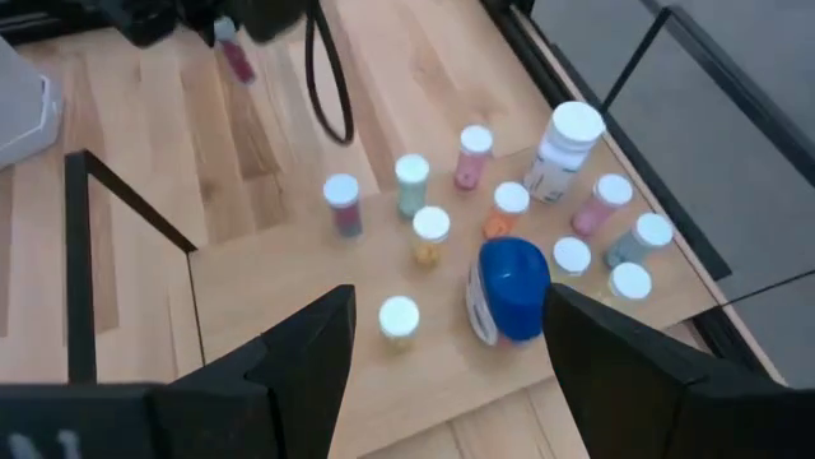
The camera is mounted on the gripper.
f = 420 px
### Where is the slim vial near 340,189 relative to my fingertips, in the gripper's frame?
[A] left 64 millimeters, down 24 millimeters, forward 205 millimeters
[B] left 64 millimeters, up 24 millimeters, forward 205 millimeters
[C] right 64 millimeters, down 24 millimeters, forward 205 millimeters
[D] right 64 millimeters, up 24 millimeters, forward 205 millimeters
[A]

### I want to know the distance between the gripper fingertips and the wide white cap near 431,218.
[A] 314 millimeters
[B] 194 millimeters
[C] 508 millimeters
[B]

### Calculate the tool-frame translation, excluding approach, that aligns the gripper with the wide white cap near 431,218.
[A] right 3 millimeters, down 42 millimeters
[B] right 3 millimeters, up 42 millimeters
[A]

